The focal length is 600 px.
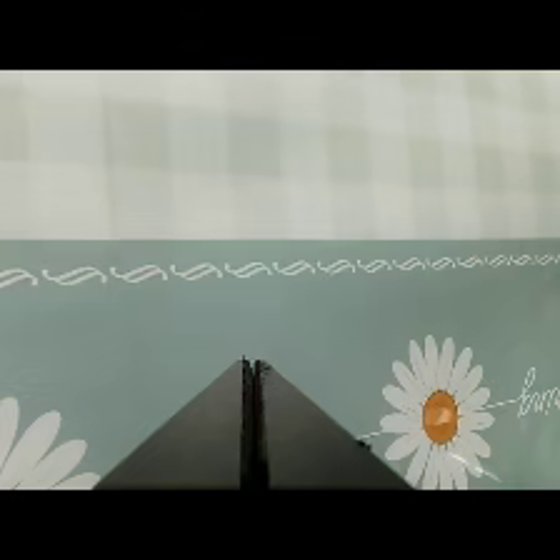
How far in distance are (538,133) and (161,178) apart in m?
0.382

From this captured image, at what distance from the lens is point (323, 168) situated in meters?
0.404

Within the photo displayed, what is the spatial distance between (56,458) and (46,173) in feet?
0.465

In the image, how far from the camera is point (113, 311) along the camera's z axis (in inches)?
12.40

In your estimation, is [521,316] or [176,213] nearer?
[176,213]

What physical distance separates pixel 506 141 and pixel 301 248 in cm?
25.0

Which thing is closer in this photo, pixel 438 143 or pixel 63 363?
pixel 63 363

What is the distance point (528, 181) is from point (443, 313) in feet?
0.557

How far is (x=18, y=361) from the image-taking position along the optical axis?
287 mm

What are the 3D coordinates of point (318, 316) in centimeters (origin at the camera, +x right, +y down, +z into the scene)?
(3.7, 1.7, 39.0)

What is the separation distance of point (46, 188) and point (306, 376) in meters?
0.189

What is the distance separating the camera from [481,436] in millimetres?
464

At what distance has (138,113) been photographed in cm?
33.5

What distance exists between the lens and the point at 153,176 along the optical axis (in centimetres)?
33.6

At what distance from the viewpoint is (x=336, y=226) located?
0.406 metres

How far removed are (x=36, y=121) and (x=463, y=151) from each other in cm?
33.4

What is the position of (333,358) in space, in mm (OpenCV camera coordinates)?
(47, 45, 392)

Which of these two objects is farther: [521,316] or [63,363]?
[521,316]

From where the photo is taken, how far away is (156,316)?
0.328 metres

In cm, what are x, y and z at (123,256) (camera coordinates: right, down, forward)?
(-7.3, -1.8, 32.1)

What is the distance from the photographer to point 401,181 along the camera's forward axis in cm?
44.4
